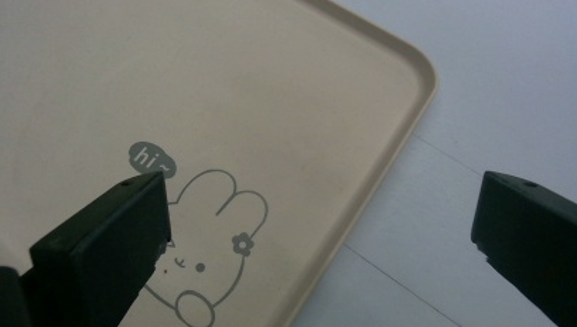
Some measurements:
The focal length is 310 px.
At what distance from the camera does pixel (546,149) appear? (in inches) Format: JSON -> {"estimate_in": 8.3}
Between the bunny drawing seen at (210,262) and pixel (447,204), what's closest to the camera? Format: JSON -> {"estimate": "bunny drawing seen at (210,262)"}
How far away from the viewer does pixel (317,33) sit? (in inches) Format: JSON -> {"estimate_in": 9.2}
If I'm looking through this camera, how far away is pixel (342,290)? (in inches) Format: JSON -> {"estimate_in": 6.2}
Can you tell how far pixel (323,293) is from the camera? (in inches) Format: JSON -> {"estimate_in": 6.1}
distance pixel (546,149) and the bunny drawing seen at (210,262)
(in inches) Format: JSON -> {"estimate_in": 9.2}
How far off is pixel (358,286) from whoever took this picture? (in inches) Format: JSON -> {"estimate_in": 6.3}
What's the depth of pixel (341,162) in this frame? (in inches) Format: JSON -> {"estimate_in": 7.5}
